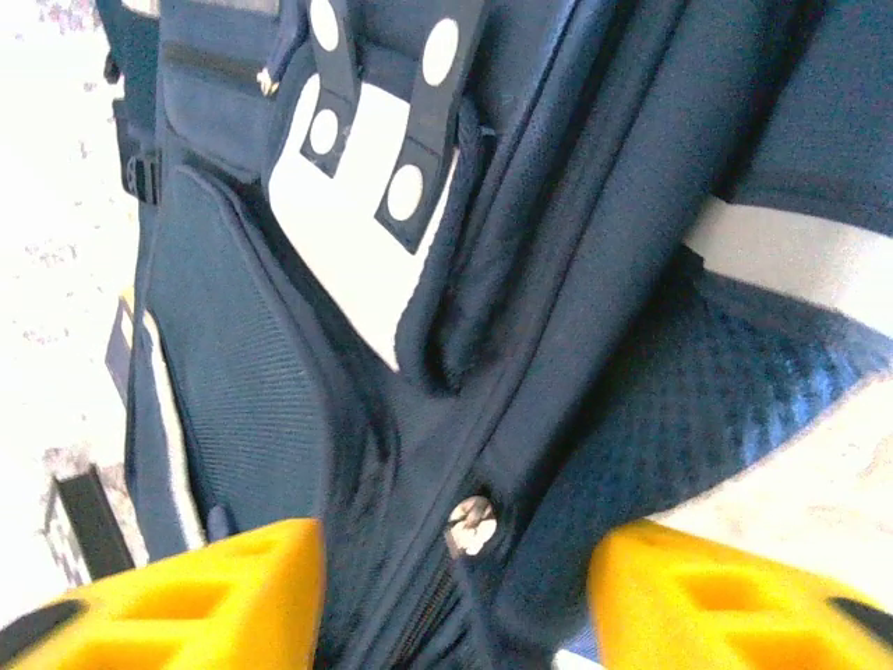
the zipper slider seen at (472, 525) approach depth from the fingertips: 1.0cm
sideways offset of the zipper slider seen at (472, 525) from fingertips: Right 0.3cm
